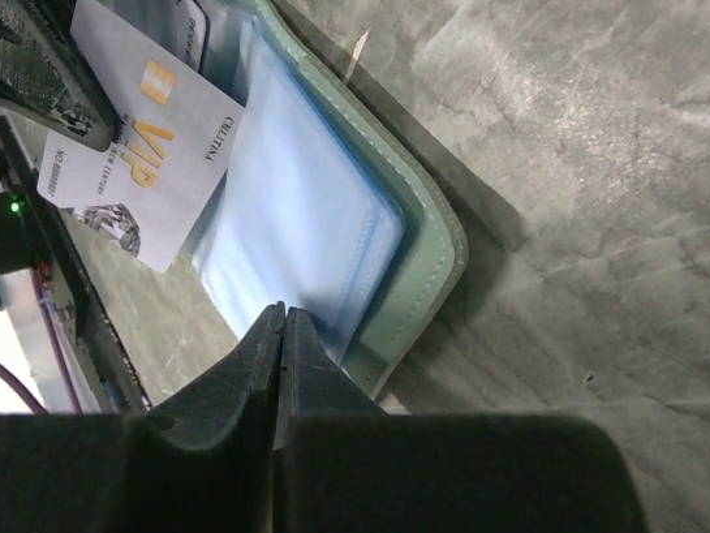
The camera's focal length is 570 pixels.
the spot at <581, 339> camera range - 3.9 in.
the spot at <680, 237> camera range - 3.2 in.
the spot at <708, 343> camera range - 3.3 in.
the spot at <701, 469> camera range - 3.5 in.
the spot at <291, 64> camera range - 5.0 in.
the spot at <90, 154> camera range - 6.7 in.
